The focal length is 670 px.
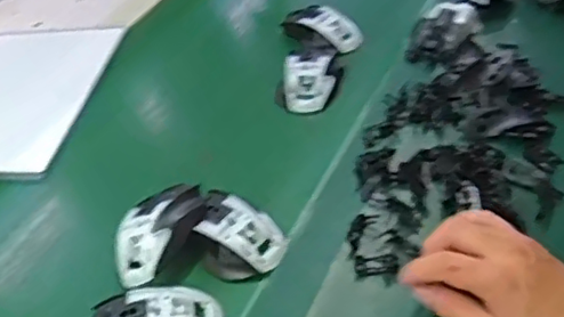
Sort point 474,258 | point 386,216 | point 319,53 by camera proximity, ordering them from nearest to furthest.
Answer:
point 474,258 < point 386,216 < point 319,53

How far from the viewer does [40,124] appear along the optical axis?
81.5cm

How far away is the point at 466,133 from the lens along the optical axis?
0.732m

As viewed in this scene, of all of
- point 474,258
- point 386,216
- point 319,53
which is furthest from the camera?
point 319,53

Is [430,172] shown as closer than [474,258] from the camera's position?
No

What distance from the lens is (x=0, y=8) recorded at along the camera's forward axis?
3.473 ft

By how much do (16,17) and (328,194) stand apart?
2.075ft

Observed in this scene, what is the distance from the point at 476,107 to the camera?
0.753 m

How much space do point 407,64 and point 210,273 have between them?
0.369 meters

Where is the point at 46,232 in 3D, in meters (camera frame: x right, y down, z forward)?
(-0.252, 0.077, 0.736)

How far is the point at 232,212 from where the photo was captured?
65.9 centimetres

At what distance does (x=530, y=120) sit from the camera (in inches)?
28.48

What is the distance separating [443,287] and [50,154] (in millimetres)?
483

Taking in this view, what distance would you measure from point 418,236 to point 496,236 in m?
0.098

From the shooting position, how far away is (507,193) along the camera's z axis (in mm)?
653

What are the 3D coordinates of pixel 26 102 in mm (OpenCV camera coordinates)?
(-318, -71, 841)

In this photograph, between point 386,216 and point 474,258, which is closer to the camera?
point 474,258

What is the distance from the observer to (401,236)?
637 millimetres

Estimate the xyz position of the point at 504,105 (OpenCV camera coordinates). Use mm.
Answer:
(248, -60, 747)

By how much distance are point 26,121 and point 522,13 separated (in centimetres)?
65.1

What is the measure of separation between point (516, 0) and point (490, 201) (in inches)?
15.76

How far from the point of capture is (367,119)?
0.764 meters
